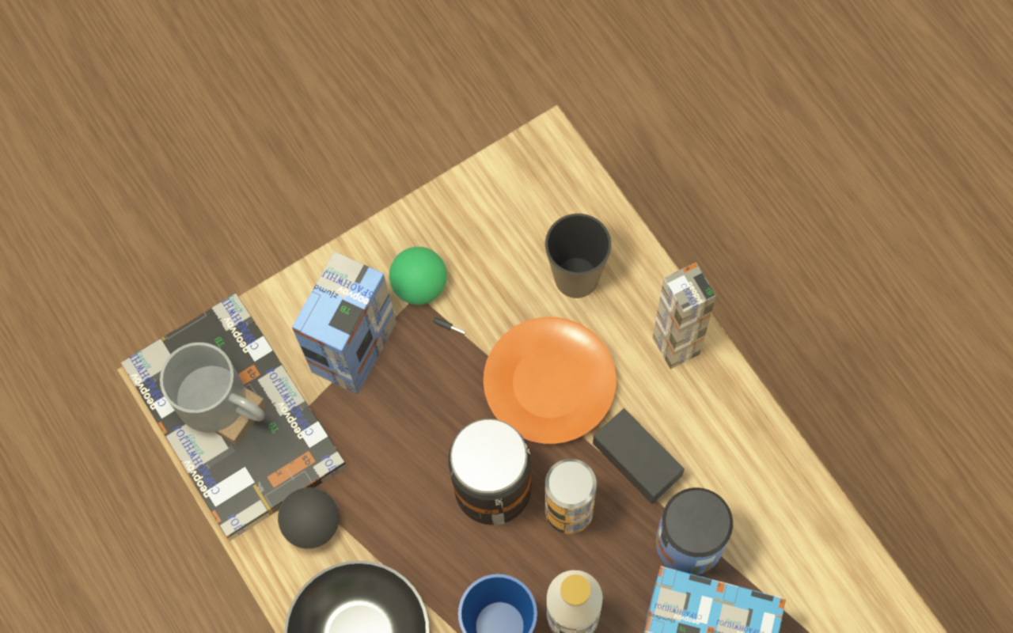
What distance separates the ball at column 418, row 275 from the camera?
1.89 metres

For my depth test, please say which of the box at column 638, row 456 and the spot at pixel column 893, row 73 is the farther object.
the spot at pixel column 893, row 73

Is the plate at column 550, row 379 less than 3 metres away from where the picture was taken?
yep

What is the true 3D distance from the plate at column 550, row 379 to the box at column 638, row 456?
0.14 metres

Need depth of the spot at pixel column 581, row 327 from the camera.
1.91 metres

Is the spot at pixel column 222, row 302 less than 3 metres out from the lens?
yep

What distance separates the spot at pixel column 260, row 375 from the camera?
1.90 metres

